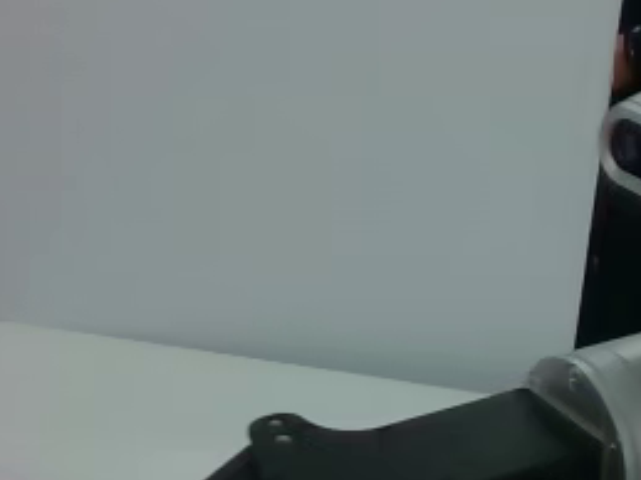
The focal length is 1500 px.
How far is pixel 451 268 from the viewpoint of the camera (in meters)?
0.88

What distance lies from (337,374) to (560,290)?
5.48 inches

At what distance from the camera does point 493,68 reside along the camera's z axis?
855mm

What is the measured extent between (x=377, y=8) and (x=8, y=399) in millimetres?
299

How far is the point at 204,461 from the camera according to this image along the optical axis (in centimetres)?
70.5

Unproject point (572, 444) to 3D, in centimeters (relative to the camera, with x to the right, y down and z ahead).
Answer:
(7.6, 6.1, 44.8)

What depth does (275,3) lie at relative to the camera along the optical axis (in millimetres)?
873

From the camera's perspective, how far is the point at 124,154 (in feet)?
2.98

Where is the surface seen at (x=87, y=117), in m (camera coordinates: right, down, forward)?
(-0.138, -0.072, 0.908)

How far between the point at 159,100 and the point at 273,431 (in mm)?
483

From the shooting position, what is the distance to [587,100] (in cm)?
84.8

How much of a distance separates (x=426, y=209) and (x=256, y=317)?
0.13 m

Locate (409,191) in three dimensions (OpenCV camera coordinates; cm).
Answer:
(5.2, -2.8, 87.9)

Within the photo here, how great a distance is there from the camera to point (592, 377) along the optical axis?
451mm

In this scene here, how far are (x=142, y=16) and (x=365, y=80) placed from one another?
135 mm

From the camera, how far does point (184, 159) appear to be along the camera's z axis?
90.3cm

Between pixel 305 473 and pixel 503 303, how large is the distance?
0.47m

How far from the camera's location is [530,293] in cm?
87.5
